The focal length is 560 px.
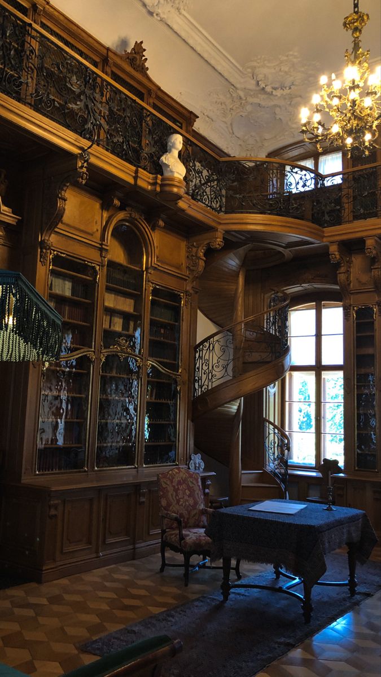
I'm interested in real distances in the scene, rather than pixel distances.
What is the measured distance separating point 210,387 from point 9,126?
4.84 meters

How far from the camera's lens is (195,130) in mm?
9055

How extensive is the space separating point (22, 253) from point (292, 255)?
15.5ft

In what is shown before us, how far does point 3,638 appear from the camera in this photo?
3.80 meters

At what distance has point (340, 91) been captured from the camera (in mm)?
9211

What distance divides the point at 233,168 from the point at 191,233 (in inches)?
48.8

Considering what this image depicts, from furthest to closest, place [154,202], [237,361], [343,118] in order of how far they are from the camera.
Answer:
[237,361] > [154,202] > [343,118]

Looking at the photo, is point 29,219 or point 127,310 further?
point 127,310

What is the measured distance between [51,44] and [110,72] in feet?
6.56

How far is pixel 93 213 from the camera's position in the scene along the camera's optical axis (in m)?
6.36

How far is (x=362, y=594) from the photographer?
501cm

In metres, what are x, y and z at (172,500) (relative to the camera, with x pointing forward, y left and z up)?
(5.64, 0.18, -1.64)

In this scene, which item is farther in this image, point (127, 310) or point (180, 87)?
point (180, 87)

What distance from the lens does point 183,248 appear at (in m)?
7.70

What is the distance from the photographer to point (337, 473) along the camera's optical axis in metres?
8.02

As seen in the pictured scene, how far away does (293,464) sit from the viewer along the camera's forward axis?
373 inches

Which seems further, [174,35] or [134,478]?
[174,35]

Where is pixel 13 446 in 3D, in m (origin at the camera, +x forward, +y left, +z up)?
(5.50, 1.75, -1.07)

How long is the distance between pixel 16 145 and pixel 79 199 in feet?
3.00

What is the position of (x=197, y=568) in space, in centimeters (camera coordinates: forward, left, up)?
(567, -7, -234)

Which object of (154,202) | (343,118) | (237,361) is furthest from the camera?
(237,361)

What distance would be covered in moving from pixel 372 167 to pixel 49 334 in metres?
6.88

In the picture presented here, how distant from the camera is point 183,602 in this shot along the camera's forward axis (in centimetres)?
466
